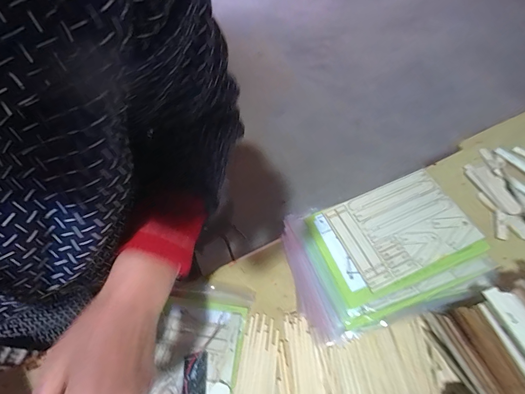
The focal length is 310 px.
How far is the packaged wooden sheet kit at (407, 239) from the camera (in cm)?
44.5
